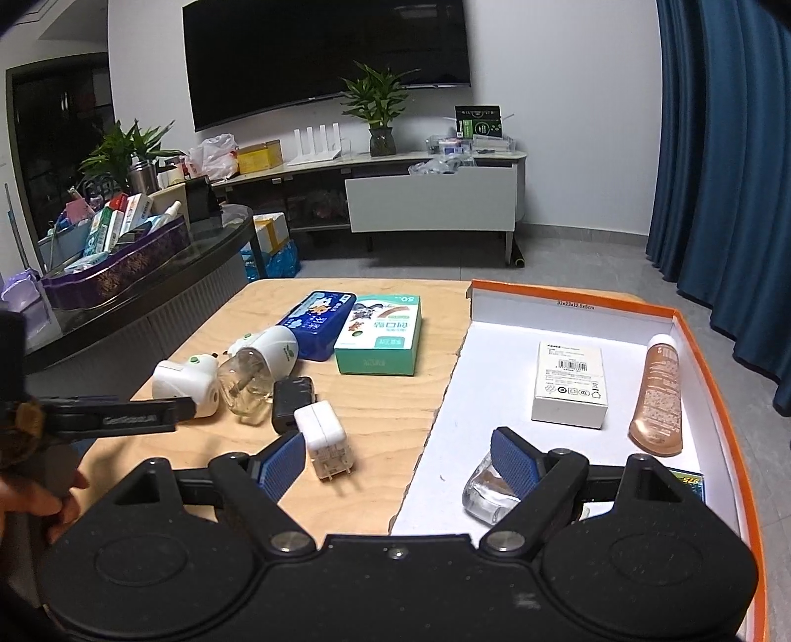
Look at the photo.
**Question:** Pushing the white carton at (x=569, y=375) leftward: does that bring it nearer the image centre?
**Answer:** yes

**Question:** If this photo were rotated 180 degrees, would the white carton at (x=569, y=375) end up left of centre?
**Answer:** yes

